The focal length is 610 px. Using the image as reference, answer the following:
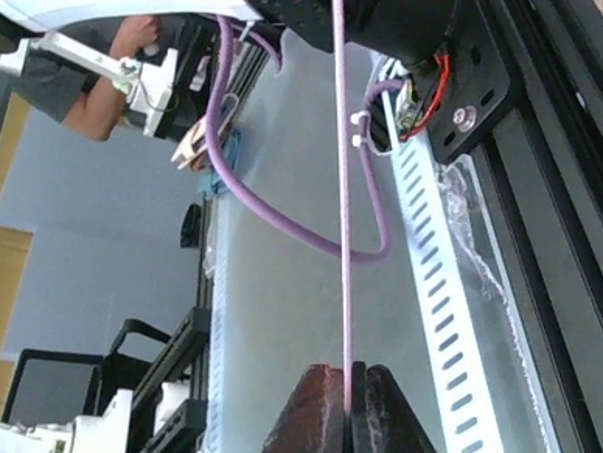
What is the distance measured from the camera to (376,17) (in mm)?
350

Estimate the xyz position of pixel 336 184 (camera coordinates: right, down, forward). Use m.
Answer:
(0.030, -0.035, 0.504)

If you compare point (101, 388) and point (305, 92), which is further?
point (101, 388)

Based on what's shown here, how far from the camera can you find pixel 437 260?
0.352m

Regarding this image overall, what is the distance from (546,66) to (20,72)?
0.736 metres

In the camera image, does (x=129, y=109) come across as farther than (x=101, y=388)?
No

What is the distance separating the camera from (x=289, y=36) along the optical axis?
72.1cm

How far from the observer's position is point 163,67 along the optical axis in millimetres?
1373

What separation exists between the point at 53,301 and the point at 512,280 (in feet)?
10.088

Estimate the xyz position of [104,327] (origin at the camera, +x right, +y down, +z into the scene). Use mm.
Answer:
(-968, 494, 3104)

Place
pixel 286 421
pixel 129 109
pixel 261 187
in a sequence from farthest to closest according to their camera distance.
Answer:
pixel 129 109 > pixel 261 187 > pixel 286 421

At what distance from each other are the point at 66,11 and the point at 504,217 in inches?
12.22

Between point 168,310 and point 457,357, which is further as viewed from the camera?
point 168,310

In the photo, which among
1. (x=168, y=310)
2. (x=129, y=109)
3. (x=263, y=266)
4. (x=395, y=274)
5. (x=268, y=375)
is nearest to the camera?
(x=395, y=274)

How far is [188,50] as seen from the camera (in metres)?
1.277

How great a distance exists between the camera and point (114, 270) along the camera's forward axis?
10.502 ft

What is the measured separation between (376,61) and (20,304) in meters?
2.925

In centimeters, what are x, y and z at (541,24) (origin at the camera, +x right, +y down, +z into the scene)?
(13.3, -11.1, 31.9)

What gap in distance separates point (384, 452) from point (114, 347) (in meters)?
2.643

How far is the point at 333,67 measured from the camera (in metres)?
0.570

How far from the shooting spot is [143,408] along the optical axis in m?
0.872

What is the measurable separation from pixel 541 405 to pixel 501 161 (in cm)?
13.0

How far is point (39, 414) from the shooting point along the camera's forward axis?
2437 mm
